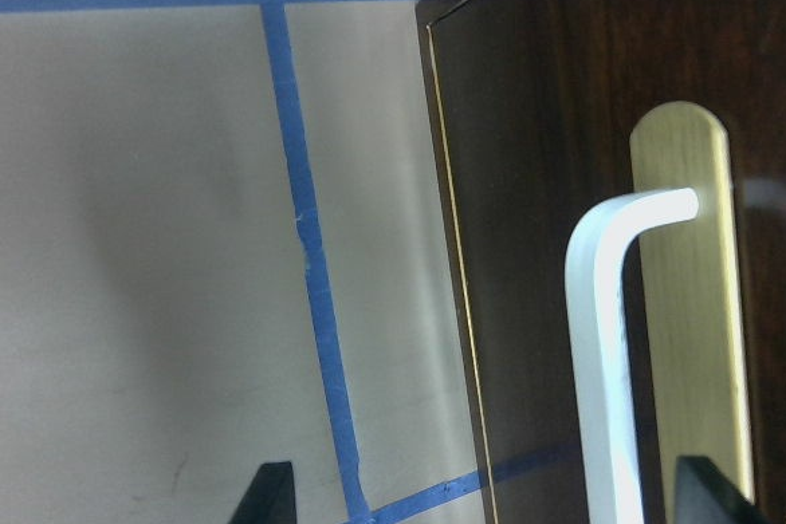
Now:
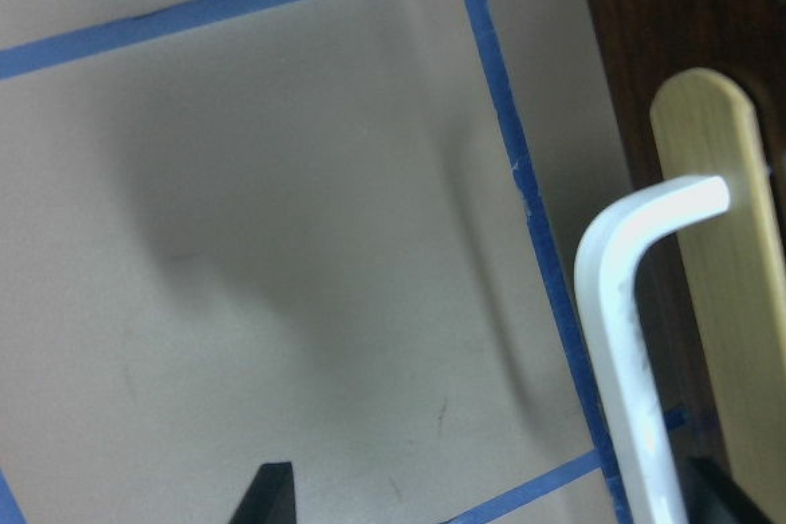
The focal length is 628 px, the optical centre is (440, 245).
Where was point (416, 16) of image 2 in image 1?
[213, 49]
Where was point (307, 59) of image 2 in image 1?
[81, 68]
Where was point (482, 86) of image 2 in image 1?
[274, 132]
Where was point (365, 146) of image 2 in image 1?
[134, 170]
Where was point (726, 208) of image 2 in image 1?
moved
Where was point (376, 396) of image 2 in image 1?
[104, 442]
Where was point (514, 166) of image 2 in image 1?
[298, 217]
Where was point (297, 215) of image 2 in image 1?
[39, 230]
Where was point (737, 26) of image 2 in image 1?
moved
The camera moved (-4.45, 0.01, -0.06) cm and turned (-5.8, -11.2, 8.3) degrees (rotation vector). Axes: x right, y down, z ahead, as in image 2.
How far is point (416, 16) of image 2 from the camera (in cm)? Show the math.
In image 1: (213, 49)
Lens distortion: small
Corrected for the turn = (213, 49) rotated by (5.8, 11.2, -8.3) degrees = (309, 16)
Shift in x = 309 - 416 = -107 px
Pixels from centre = 309 - 440 = -131 px
Depth = (focal length * move right - pixels from centre * move ahead) / shift = (628 * (-4.45) - (-131) * (-0.06)) / (-107) = (-2794.6 - 7.86) / (-107) = -2802.46 / (-107) = 26.2 cm
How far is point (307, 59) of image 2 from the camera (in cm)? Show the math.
In image 1: (81, 68)
Lens distortion: small
Corrected for the turn = (81, 68) rotated by (5.8, 11.2, -8.3) degrees = (197, 59)
Shift in x = 197 - 307 = -110 px
Pixels from centre = 197 - 440 = -243 px
Depth = (focal length * move right - pixels from centre * move ahead) / shift = (628 * (-4.45) - (-243) * (-0.06)) / (-110) = (-2794.6 - 14.58) / (-110) = -2809.18 / (-110) = 25.5 cm
